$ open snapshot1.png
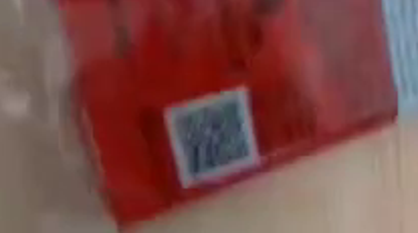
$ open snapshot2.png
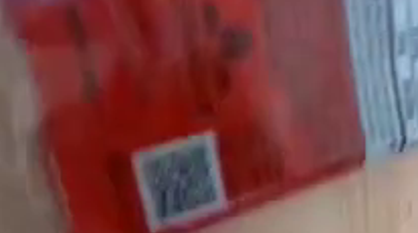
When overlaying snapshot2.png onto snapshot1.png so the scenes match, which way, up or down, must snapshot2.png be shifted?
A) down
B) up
B)
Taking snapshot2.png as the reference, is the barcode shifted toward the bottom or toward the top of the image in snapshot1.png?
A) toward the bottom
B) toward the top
B)
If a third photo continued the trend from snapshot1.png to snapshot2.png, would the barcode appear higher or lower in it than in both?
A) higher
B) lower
B)
